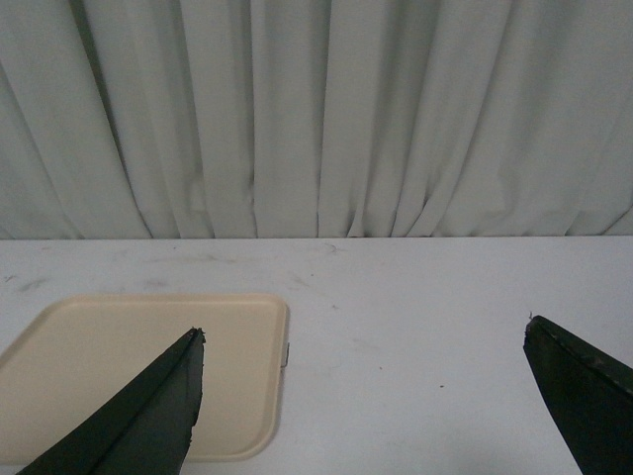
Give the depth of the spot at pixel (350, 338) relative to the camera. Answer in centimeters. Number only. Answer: 46.1
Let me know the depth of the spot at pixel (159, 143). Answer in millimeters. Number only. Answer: 527
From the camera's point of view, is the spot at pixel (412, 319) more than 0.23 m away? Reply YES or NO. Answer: YES
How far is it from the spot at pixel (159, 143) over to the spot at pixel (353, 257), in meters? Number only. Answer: 0.319
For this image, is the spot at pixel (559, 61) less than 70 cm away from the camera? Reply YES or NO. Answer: YES
